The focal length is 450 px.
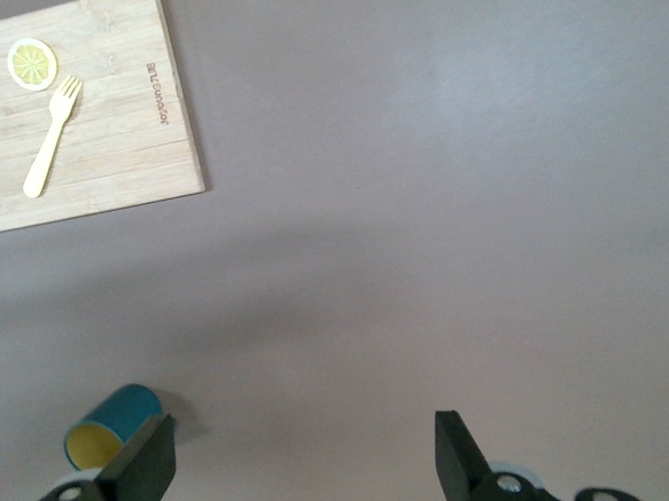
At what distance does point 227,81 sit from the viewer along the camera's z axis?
0.527m

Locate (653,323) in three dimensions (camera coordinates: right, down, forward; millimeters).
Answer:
(385, 89, 529)

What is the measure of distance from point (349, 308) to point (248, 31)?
35.4 cm

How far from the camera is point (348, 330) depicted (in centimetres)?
57.5

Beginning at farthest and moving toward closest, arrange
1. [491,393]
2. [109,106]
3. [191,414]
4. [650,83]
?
1. [191,414]
2. [491,393]
3. [109,106]
4. [650,83]

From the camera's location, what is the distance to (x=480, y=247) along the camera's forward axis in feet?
1.751

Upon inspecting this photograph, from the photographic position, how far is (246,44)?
516mm

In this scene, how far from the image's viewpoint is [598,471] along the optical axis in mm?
575

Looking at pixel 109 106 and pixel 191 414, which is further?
pixel 191 414

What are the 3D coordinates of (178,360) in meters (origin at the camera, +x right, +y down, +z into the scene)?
(-0.216, 0.153, 0.613)

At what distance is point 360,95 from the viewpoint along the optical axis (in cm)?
51.4

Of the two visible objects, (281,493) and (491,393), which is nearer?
(491,393)

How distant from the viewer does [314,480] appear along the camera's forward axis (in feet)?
2.060

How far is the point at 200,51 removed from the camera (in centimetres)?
52.3

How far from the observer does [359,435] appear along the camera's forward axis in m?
0.605

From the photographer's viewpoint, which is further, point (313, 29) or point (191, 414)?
point (191, 414)

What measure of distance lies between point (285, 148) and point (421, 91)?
172 mm

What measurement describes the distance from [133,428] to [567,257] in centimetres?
56.8

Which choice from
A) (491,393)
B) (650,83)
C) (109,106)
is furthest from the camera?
(491,393)

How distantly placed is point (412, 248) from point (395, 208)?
0.054 m

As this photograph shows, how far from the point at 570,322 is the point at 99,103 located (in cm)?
62.9

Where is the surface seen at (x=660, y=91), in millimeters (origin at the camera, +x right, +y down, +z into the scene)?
(353, -173, 477)

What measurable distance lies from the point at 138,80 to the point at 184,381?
39.6cm
